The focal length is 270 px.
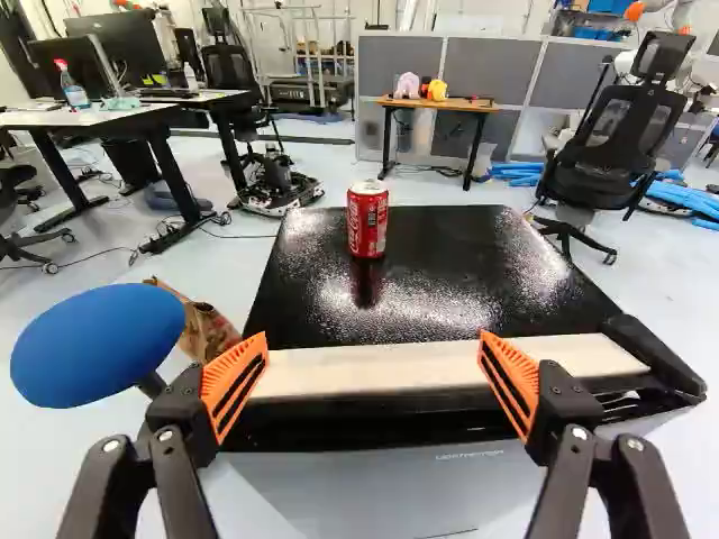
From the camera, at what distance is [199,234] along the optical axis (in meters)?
1.917

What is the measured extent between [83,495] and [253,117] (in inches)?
117.43

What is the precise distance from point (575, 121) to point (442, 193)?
1117 mm

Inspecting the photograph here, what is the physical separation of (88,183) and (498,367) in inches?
155.51

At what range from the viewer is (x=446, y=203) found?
241.9 centimetres

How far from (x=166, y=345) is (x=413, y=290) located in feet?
1.734

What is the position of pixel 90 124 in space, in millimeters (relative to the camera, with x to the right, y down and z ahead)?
(-1204, -685, 1097)

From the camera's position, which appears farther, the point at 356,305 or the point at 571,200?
the point at 571,200

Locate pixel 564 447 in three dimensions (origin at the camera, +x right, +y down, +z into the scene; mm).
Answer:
(73, 62, 99)

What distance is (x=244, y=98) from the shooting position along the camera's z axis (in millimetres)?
1767

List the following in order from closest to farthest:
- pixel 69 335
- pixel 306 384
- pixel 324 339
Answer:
1. pixel 306 384
2. pixel 324 339
3. pixel 69 335

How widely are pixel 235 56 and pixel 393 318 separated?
2.612 meters

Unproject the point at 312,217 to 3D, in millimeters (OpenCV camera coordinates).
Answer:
(-108, -123, 501)

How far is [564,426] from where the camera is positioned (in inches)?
4.37

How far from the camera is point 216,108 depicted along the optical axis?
1.670 metres

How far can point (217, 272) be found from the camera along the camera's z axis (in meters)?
1.602

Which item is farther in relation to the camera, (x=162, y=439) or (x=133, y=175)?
(x=133, y=175)

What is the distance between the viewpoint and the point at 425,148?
2.934m

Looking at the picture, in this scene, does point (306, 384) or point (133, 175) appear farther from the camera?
point (133, 175)

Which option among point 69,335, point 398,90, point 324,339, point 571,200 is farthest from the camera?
point 398,90

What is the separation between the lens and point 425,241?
1.476ft

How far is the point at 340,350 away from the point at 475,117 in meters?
3.121

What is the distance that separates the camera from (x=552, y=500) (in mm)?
83
